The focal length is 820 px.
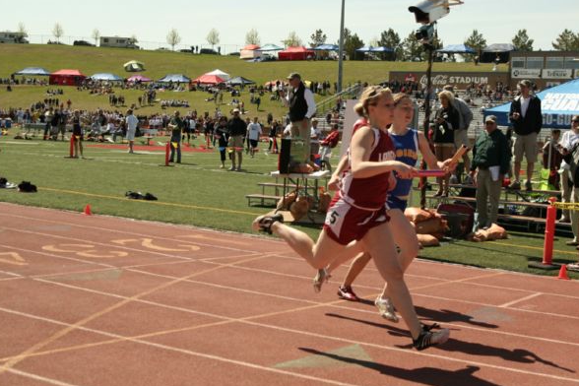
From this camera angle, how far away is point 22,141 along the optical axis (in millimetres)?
43544

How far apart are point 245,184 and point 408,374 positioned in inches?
683

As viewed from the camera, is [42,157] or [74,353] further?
[42,157]

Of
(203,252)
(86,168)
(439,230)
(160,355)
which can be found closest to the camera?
(160,355)

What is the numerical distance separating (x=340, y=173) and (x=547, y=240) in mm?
5510

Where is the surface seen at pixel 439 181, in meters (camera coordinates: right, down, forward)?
(3.08, -0.23, 16.83)

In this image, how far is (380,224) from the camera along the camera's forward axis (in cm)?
684

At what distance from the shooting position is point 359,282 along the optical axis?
403 inches

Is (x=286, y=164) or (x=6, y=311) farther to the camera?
(x=286, y=164)

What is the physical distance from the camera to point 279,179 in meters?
23.8

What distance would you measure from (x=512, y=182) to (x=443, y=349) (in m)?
10.7

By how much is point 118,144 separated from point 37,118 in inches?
647

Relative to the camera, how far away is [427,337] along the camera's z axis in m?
6.63

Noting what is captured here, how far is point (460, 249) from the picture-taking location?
13346 mm

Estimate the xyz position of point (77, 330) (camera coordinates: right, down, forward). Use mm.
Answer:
(-1882, 1219, 7334)

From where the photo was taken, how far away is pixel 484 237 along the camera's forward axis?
47.1 feet

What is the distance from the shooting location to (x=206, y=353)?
6.72m

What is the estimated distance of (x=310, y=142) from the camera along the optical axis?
17.2m

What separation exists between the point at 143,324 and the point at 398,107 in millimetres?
3268

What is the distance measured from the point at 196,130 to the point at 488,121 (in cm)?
4730

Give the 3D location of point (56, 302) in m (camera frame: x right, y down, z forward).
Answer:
(-2.36, 1.11, 8.38)

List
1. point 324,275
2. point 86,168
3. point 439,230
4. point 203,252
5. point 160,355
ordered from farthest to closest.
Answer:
point 86,168 > point 439,230 > point 203,252 > point 324,275 > point 160,355
